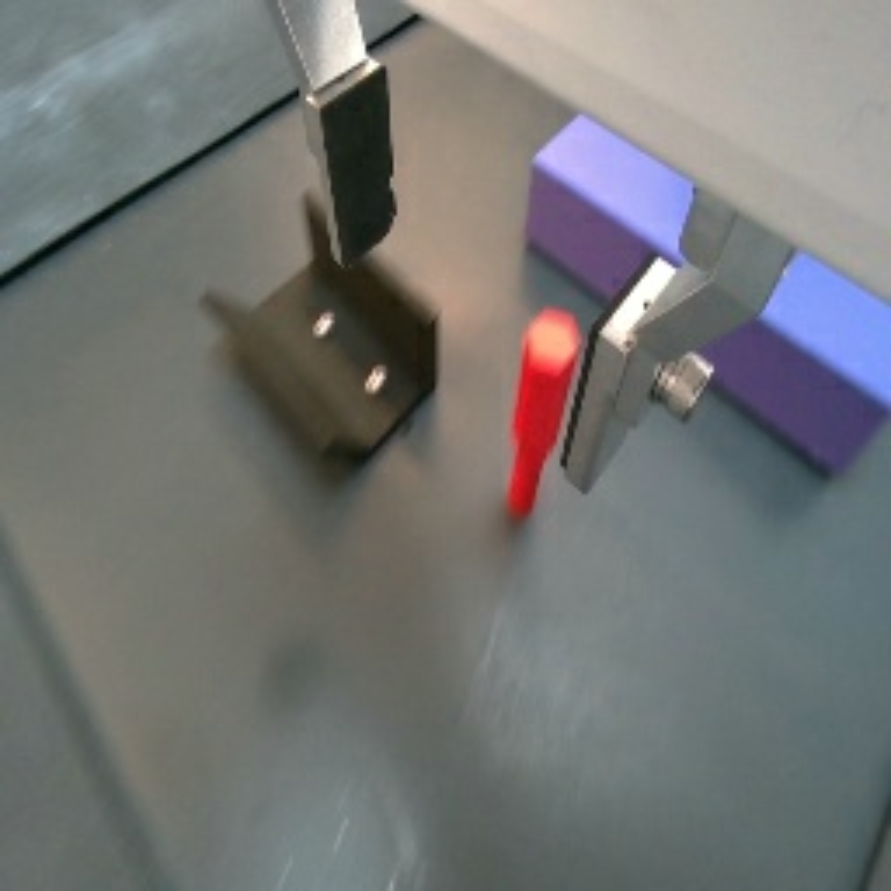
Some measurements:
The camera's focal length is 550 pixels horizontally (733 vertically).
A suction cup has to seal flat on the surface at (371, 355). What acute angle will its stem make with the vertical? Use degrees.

2°

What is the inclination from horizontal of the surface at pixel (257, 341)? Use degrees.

50°

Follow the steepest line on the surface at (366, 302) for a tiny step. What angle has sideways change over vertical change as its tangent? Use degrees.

3°

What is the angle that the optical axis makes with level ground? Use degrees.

56°

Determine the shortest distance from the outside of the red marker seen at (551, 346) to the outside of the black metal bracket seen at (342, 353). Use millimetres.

69 millimetres

